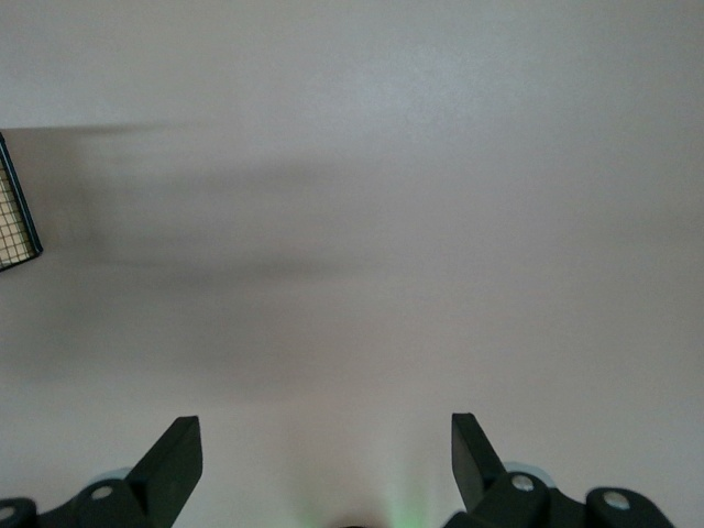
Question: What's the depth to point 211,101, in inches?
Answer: 19.6 in

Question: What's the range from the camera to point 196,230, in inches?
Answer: 21.5 in

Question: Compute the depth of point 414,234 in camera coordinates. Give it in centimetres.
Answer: 55.3 cm

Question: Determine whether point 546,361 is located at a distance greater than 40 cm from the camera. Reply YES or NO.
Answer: YES

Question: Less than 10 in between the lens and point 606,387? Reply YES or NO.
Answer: NO

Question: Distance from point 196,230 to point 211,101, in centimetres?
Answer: 15.9 cm

